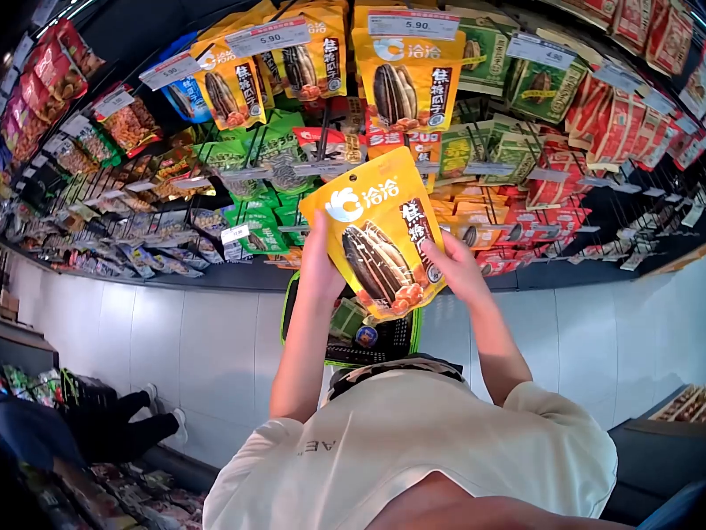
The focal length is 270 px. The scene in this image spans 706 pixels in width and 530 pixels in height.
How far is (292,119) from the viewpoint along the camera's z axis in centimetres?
59.2

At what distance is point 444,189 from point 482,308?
0.574 m

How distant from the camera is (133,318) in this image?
4.929 feet

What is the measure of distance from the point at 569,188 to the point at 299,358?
827 millimetres

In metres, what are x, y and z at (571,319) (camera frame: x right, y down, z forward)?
(1.278, 0.343, 1.186)

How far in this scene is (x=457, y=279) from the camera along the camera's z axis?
0.351 m

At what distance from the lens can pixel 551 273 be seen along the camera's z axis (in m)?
1.215

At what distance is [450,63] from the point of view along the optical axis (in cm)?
28.5

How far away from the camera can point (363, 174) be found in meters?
0.319

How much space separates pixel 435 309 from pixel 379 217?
1.137 meters

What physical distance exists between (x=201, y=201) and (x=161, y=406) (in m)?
1.488

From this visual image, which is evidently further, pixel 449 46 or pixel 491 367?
pixel 491 367

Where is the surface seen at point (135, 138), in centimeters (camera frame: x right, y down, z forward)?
(-54.1, -29.6, 45.0)

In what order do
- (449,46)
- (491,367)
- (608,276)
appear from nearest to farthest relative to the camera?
(449,46), (491,367), (608,276)

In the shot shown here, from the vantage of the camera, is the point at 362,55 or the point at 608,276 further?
the point at 608,276

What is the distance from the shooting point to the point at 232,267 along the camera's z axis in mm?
1477

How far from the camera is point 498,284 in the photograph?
131.5cm

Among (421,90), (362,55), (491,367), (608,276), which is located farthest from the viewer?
(608,276)

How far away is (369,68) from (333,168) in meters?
0.206

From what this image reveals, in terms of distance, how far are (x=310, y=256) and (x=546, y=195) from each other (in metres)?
0.676

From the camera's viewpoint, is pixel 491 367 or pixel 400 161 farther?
pixel 491 367

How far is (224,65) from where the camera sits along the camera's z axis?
35.6cm

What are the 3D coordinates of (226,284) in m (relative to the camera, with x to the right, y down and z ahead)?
(-0.754, 0.126, 1.499)
